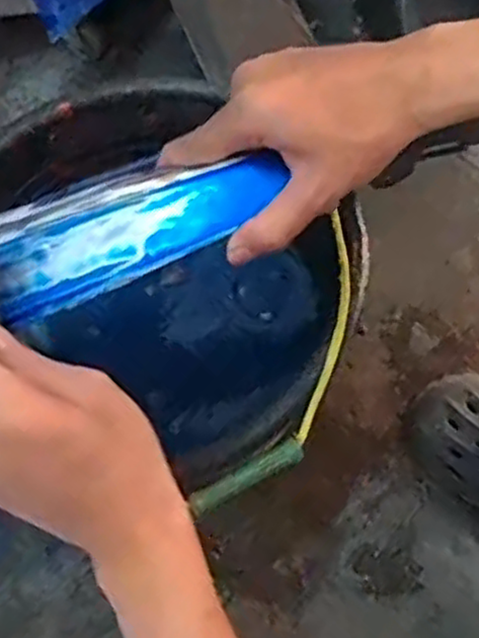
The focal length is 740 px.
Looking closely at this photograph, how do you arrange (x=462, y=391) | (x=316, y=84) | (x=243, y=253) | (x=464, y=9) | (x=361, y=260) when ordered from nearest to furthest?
(x=316, y=84) < (x=243, y=253) < (x=361, y=260) < (x=462, y=391) < (x=464, y=9)

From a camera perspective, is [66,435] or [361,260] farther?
[361,260]

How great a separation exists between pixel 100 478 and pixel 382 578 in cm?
41.6

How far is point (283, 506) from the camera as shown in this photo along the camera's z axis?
72.4 centimetres

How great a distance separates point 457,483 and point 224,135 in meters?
0.439

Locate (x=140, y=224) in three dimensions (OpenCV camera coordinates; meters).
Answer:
(-0.052, -0.051, 0.398)

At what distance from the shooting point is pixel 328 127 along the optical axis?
349 mm

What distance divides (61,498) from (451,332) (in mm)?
496

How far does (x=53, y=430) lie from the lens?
1.206 ft

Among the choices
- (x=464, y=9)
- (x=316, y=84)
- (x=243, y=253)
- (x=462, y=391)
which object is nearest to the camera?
(x=316, y=84)

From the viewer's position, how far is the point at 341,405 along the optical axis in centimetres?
74.6

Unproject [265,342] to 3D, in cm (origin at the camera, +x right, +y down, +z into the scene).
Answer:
(2.4, 2.1, 67.0)

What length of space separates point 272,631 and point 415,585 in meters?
0.136

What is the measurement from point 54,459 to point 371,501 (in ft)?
1.402

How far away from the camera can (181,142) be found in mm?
402

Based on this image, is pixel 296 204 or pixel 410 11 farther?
pixel 410 11

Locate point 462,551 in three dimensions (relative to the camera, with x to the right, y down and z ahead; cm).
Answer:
(20.8, 21.6, 68.8)

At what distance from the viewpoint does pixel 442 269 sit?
774mm

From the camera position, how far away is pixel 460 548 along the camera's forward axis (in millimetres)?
689

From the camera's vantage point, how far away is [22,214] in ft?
1.469

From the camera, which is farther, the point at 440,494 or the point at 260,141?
the point at 440,494

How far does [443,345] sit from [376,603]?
0.257 m

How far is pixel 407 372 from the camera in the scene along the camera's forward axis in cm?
75.8
